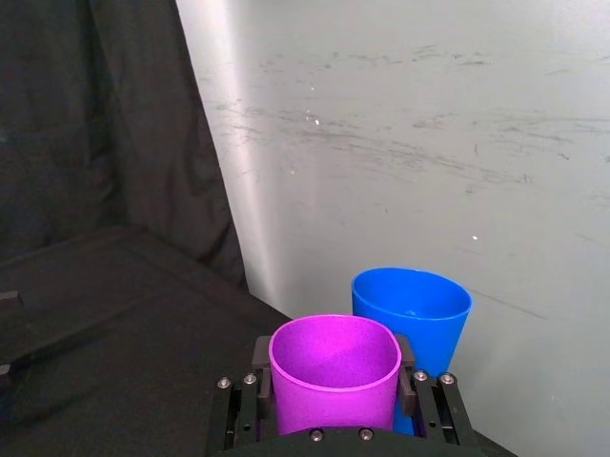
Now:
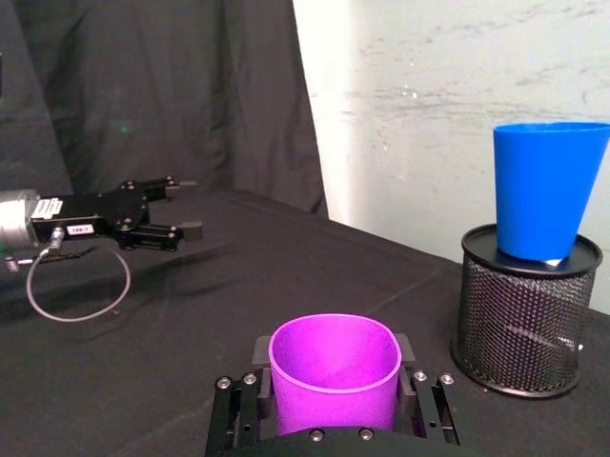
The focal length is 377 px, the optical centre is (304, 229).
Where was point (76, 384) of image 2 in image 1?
out of view
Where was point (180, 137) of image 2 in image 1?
[51, 171]
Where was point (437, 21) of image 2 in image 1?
[333, 46]
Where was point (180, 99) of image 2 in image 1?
[45, 127]
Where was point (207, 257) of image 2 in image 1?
[65, 350]
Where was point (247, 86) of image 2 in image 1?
[132, 105]
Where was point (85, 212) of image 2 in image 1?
out of view
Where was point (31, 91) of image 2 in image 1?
out of view
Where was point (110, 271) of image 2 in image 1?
out of view
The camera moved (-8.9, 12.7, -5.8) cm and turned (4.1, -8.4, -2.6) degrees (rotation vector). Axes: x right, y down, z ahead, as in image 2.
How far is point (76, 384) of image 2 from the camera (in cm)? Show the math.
Match in image 1: out of view, so can't triangulate
Depth ≈ 30.5 cm
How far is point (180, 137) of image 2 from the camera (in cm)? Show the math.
Match in image 1: (51, 171)
Lens distortion: small
With the camera's turn undone = (51, 171) rotated by (-4.1, 8.4, 2.6) degrees = (128, 193)
Shift in y = 193 - 137 = 56 px
Pixels from centre = 193 - 229 = -36 px
Depth = (focal length * move down - pixels from centre * move ahead) / shift = (377 * 12.7 - (-36) * (-5.8)) / 56 = (4787.9 - 208.8) / 56 = 4579.1 / 56 = 81.8 cm
